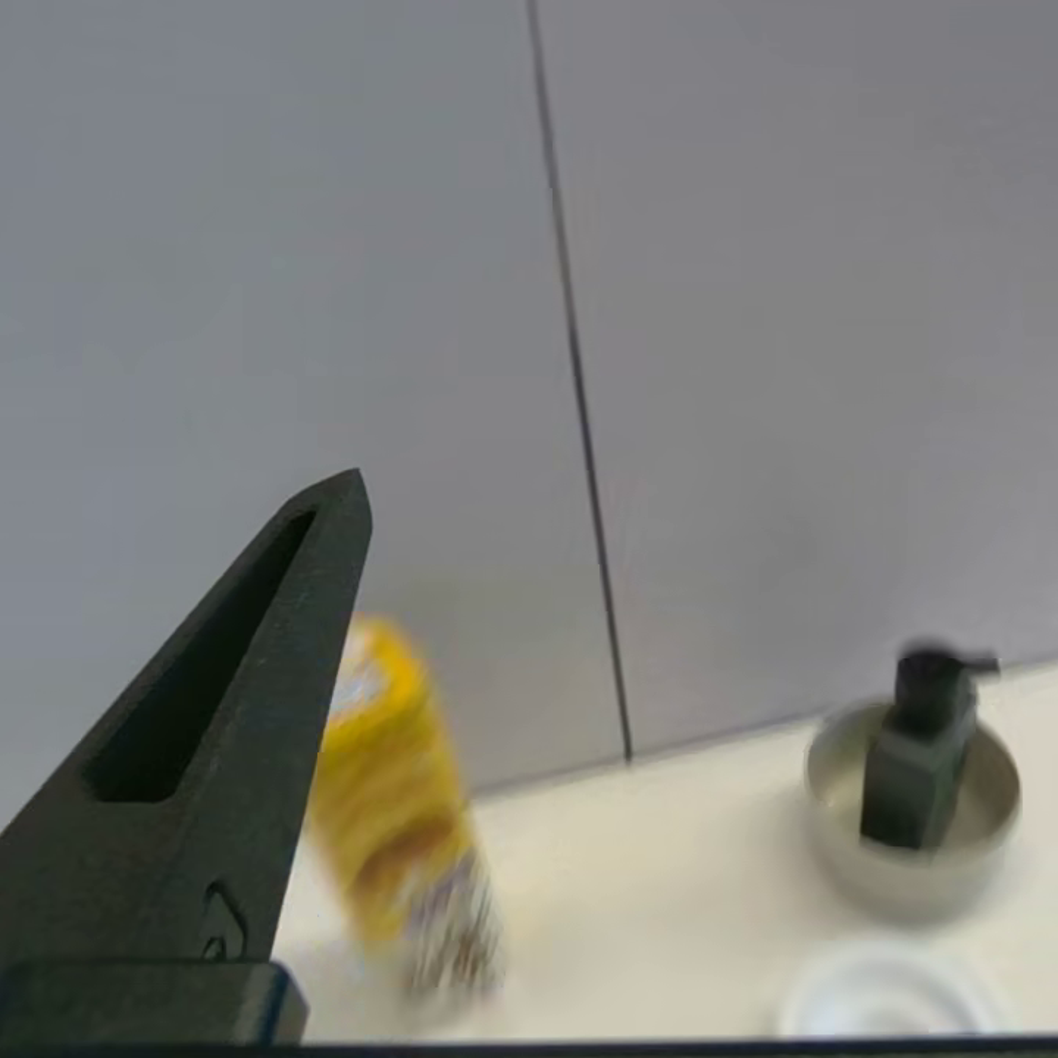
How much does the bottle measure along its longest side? I'd say 11.2 cm.
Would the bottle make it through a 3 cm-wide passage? Nope
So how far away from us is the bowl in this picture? The depth is 48.4 cm.
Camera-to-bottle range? 46.0 cm from the camera.
